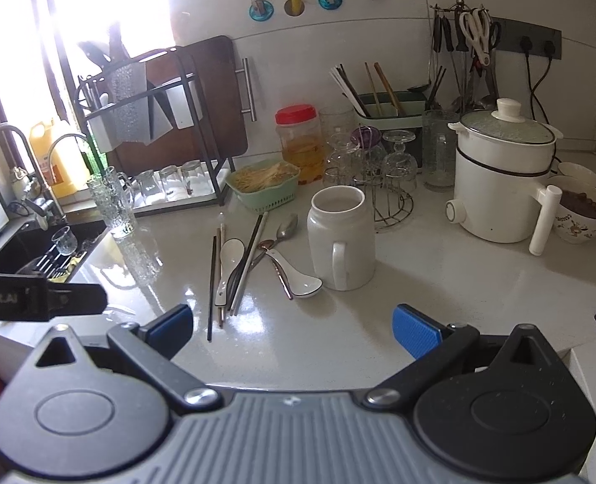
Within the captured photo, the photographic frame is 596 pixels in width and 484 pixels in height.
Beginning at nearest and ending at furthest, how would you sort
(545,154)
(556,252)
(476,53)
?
(545,154)
(556,252)
(476,53)

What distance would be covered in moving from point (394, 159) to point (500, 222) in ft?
0.746

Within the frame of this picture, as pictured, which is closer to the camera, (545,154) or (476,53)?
(545,154)

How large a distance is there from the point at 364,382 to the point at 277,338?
12.5 cm

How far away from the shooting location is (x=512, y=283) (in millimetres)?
370

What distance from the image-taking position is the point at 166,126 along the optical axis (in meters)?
0.607

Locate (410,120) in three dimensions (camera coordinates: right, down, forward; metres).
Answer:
(0.236, -0.253, 0.583)

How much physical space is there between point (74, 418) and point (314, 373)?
322mm

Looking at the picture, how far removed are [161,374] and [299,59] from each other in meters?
0.724

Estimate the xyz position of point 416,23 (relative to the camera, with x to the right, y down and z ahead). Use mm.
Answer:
(274, -498, 542)

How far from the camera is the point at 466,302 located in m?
0.366

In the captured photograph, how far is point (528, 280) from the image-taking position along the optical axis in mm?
363

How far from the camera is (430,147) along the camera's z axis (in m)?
0.520

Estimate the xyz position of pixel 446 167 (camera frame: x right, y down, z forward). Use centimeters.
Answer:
(27.9, -13.7, 52.3)

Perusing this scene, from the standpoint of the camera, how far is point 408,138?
503mm

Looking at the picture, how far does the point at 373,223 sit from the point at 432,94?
39.6 centimetres

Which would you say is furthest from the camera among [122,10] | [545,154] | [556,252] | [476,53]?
[122,10]

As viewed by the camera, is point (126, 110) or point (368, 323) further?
point (126, 110)

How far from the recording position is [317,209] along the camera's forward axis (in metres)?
0.375

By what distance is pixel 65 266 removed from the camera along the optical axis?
694 mm

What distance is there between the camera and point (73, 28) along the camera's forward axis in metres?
0.574

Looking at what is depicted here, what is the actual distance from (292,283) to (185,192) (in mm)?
432

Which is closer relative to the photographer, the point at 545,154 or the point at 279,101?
the point at 545,154
